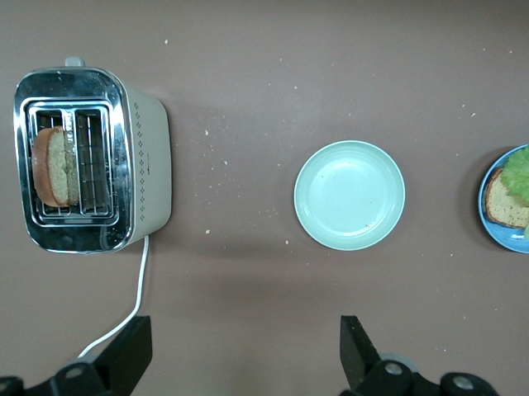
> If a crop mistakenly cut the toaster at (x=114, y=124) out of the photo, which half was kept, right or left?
right
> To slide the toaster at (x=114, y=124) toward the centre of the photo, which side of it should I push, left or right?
left
